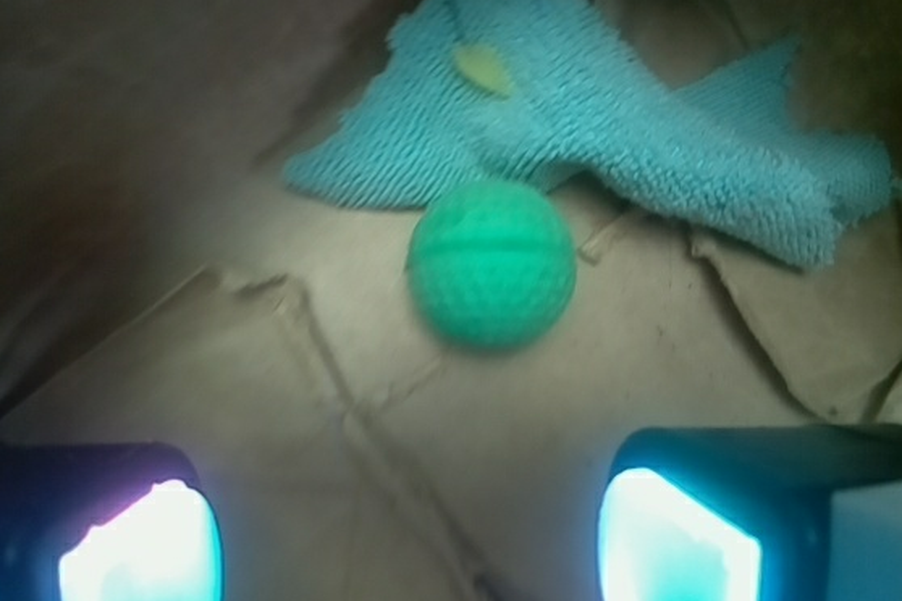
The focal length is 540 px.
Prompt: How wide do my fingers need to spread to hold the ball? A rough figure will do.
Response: Approx. 40 millimeters.

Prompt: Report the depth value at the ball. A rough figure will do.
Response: Approx. 118 millimeters.

